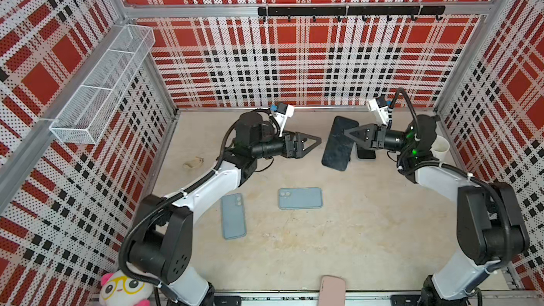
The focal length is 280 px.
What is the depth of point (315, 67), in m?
1.131
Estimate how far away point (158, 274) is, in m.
0.451
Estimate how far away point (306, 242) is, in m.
0.870
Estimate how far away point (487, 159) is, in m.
0.973
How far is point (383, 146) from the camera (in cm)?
72.2
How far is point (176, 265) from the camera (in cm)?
46.3
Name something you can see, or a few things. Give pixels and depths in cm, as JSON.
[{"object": "black hook rail", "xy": [414, 11], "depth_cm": 90.3}, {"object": "white wire mesh basket", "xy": [85, 118], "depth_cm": 69.3}, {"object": "small beige tape ring", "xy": [197, 163], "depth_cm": 104.1}]
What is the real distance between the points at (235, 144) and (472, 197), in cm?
50.2
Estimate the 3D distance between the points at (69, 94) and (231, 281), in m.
0.640
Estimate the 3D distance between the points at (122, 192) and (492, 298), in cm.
115.3
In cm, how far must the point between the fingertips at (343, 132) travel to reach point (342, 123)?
2.4
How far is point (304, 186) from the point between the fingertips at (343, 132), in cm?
29.4
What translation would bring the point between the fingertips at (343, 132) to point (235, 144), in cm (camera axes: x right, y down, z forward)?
-27.8, 3.1, -9.3
